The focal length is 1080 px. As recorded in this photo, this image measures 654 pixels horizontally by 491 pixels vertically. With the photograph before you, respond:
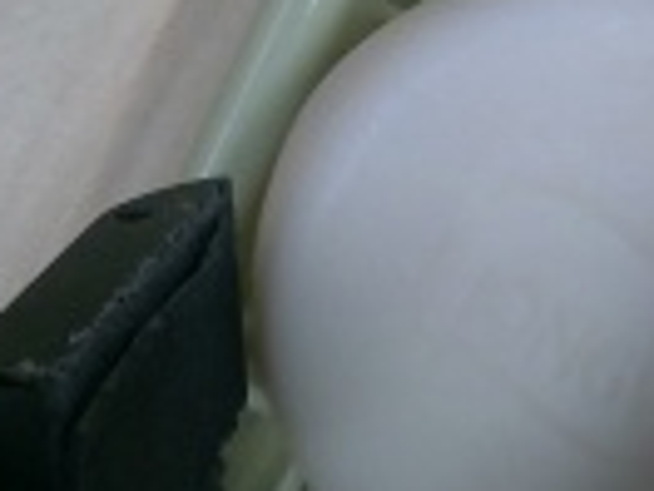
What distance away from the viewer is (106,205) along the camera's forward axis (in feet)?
0.496

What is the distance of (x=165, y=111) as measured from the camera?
0.486 ft

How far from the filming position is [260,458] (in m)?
0.135

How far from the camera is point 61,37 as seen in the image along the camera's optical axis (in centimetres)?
14.8

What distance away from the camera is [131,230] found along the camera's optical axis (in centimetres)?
8.8

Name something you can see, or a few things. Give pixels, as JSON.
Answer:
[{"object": "white egg", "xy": [597, 305]}]

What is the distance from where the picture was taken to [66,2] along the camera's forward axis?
0.482 feet

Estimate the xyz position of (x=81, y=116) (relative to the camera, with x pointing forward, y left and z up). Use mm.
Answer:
(149, 31, 17)

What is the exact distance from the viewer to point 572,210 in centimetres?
7.8

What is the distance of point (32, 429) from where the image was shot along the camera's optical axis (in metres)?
0.069

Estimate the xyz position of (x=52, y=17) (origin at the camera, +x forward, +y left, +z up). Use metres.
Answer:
(0.147, 0.035, 0.030)
